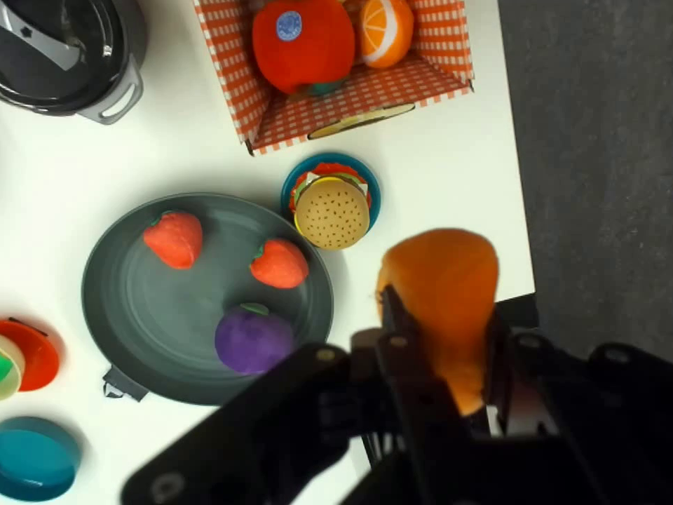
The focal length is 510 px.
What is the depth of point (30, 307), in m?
0.550
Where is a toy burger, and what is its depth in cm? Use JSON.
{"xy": [331, 211], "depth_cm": 46.4}
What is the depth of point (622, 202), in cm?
140.8
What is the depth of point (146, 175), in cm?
49.9
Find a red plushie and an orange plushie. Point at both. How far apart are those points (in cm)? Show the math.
Red plushie: at (303, 46), depth ≈ 38.4 cm
Orange plushie: at (446, 274), depth ≈ 14.9 cm
Difference in the image plane ≈ 17.0 cm
Depth difference = 38.4 - 14.9 = 23.5 cm
Distance = √(difference in the image plane² + depth difference²) = √(17.0² + 23.5²) = 29.0 cm
